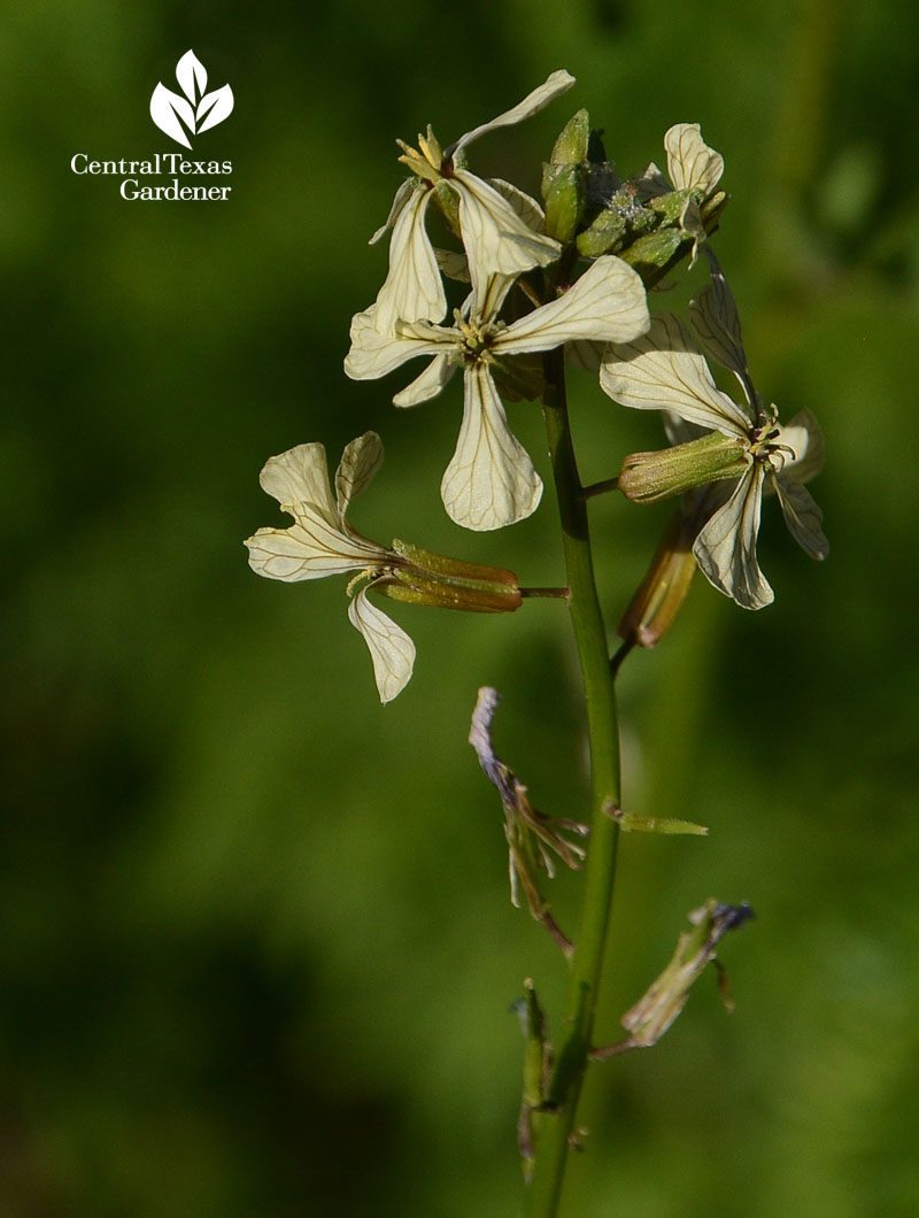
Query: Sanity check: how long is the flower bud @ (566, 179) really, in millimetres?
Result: 10 millimetres
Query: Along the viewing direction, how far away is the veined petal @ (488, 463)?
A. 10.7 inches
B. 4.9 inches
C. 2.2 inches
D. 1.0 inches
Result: B.
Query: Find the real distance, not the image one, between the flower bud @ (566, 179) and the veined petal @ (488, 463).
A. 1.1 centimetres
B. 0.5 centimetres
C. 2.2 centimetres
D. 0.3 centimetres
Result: C.
